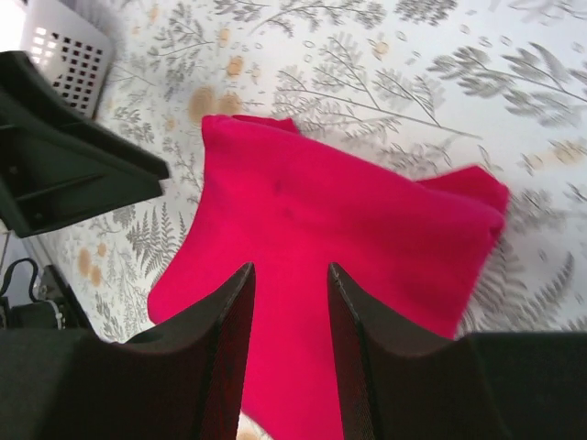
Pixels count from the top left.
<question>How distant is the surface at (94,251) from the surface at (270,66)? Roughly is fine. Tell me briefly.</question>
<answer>About 35 centimetres, straight-line.</answer>
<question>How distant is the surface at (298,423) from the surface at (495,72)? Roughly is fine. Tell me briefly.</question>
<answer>About 24 centimetres, straight-line.</answer>
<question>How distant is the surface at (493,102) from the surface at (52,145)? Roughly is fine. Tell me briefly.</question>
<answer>About 25 centimetres, straight-line.</answer>
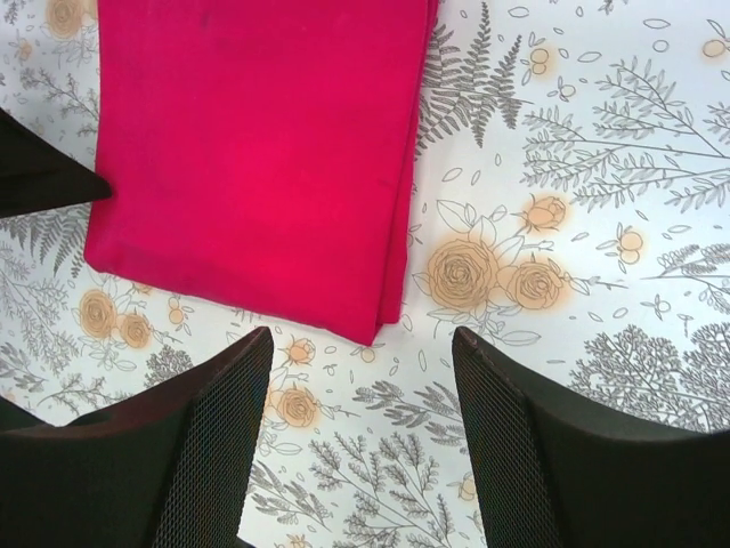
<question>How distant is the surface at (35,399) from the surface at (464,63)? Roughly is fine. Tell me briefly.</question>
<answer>About 44 centimetres, straight-line.</answer>
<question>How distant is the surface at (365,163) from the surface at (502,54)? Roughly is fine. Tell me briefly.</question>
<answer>About 10 centimetres, straight-line.</answer>
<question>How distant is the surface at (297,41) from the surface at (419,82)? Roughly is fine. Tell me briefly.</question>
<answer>About 8 centimetres, straight-line.</answer>
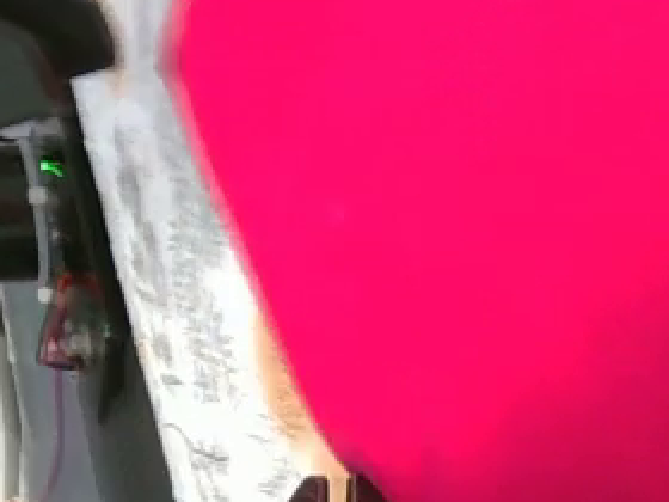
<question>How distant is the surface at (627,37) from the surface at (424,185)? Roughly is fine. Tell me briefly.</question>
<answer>About 4 centimetres, straight-line.</answer>
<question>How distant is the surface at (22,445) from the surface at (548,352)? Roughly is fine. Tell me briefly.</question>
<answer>About 72 centimetres, straight-line.</answer>
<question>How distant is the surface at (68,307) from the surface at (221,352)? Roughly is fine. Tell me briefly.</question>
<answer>About 19 centimetres, straight-line.</answer>
